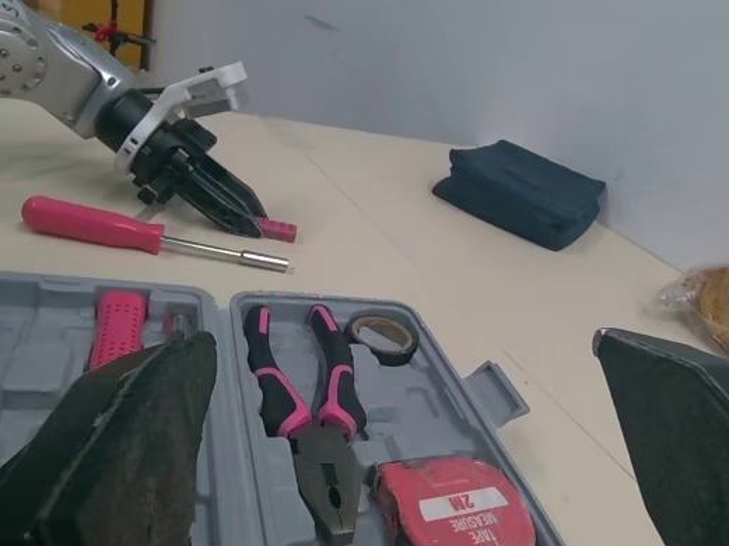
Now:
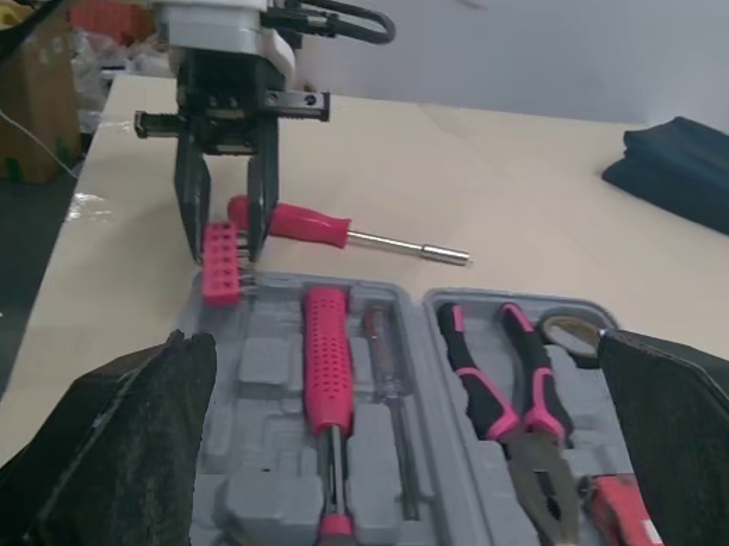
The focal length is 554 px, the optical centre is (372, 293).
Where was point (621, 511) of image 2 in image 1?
[400, 494]
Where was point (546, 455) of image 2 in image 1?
[335, 447]
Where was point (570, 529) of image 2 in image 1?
[348, 516]
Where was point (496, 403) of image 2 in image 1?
[290, 401]
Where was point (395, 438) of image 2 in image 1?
hidden
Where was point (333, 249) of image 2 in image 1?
[144, 255]
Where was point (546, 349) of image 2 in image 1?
[350, 348]
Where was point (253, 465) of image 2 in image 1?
hidden
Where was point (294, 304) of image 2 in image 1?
[86, 310]
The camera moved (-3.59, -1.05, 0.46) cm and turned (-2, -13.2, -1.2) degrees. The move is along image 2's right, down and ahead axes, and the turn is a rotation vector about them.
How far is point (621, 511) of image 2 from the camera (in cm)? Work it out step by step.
Same point in image 1: (400, 494)
Lens distortion: small
Without the rotation = (400, 494) rotated by (2, 13.2, 1.2) degrees = (526, 481)
Shift in x = 526 - 621 = -95 px
Pixels from centre = 526 - 372 = 154 px
Depth = (focal length × move right - pixels from centre × move ahead) / shift = (554 × (-3.59) - 154 × 0.46) / (-95) = (-1988.86 - 70.84) / (-95) = -2059.7 / (-95) = 21.7 cm
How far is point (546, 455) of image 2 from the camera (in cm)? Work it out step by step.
Same point in image 1: (335, 447)
Lens distortion: small
Without the rotation = (335, 447) rotated by (2, 13.2, 1.2) degrees = (460, 428)
Shift in x = 460 - 546 = -86 px
Pixels from centre = 460 - 372 = 88 px
Depth = (focal length × move right - pixels from centre × move ahead) / shift = (554 × (-3.59) - 88 × 0.46) / (-86) = (-1988.86 - 40.48) / (-86) = -2029.34 / (-86) = 23.6 cm
